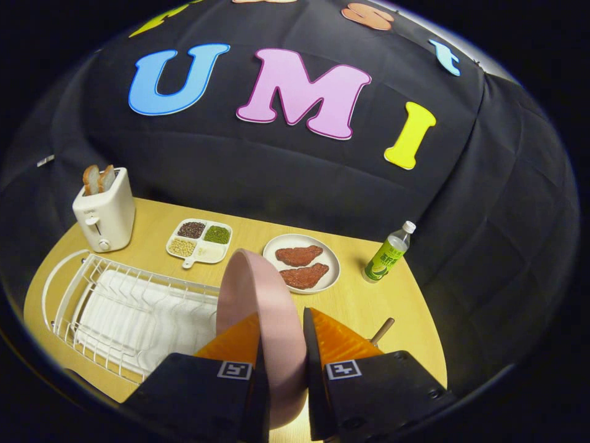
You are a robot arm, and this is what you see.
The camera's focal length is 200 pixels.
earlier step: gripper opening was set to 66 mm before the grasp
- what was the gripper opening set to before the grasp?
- the gripper opening was set to 66 mm.
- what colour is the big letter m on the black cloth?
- pinkish purple
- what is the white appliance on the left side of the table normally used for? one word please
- toasting
- Find the distance between the wooden table @ column 372, row 301 and the camera. Round it.
- 0.44 meters
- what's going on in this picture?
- a gripper is holding a pink dish over a wooden table with a dish rack, a toaster, some food and a bottle, in front of a black cloth with colourful letters.
